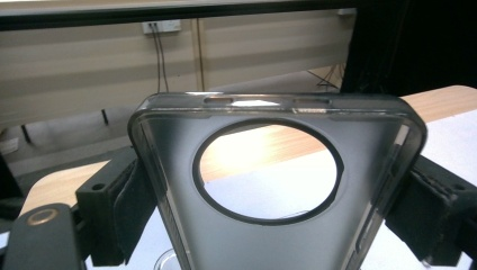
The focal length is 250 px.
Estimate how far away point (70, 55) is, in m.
1.059
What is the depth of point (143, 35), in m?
1.135
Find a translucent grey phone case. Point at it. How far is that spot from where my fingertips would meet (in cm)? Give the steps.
Where the fingertips would meet: pixel (259, 151), depth ≈ 11.4 cm
Translucent grey phone case: pixel (368, 126), depth ≈ 6.3 cm
Ahead = object depth − fingertip depth = 6.3 − 11.4 = -5.1 cm
Right of the fingertips ≈ 2.4 cm
Down from the fingertips ≈ -1.0 cm
Total distance = √(ahead² + right² + down²) = √((-5.1)² + 2.4² + (-1.0)²) = 5.7 cm
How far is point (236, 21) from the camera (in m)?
1.315
